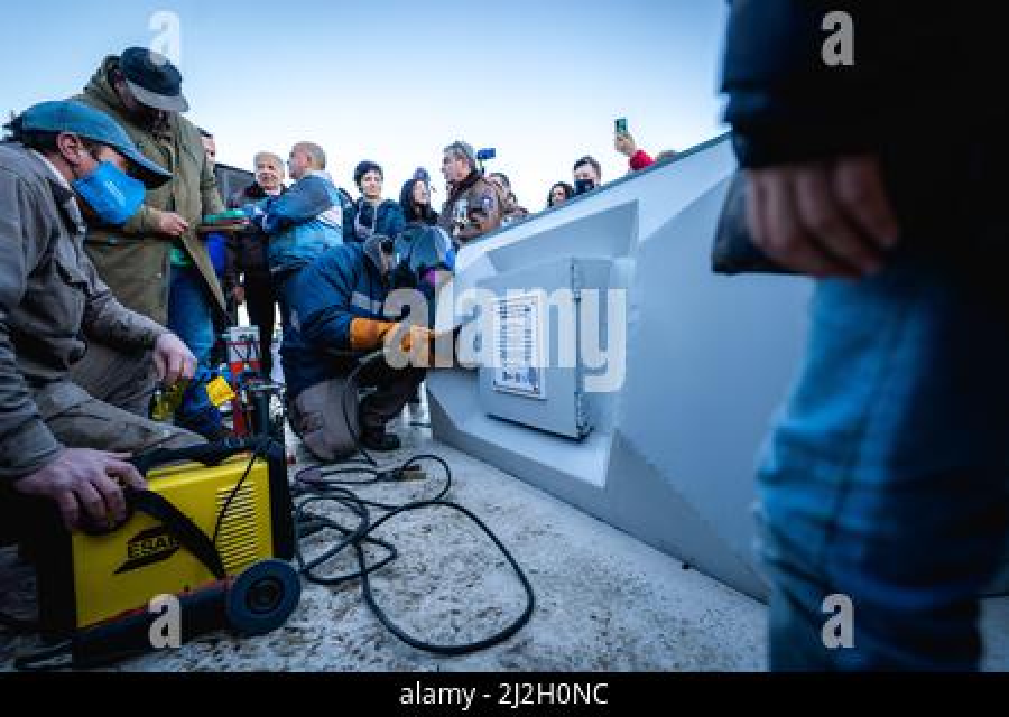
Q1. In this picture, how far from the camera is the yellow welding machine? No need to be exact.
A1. Around 92 centimeters

